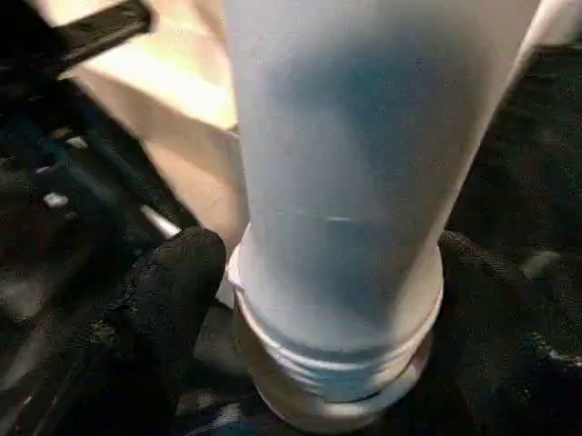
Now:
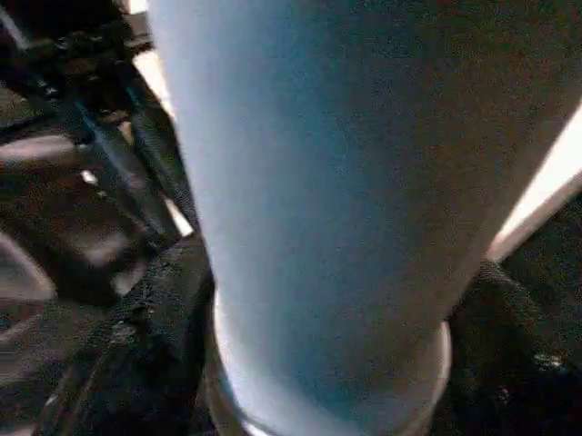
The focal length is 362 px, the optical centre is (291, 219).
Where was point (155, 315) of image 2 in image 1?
on the gripper
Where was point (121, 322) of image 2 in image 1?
on the gripper
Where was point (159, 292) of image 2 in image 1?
on the gripper
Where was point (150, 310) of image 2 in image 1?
on the gripper
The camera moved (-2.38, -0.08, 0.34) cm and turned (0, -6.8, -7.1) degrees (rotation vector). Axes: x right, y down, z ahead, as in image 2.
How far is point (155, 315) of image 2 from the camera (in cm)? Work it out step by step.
In image 1: it moves with the camera, so can't triangulate
Depth by eye ≈ 6.8 cm
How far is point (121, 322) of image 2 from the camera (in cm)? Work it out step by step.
In image 1: it moves with the camera, so can't triangulate
Depth by eye ≈ 6.5 cm
